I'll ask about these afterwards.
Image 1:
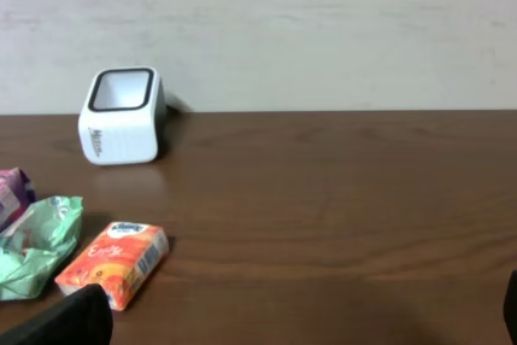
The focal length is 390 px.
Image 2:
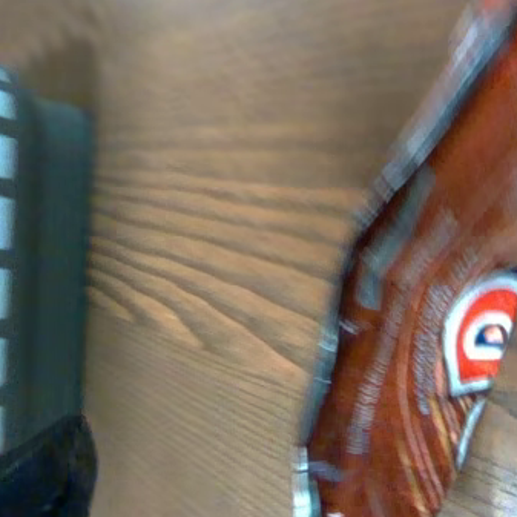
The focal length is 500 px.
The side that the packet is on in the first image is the left.
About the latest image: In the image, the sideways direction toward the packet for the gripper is right.
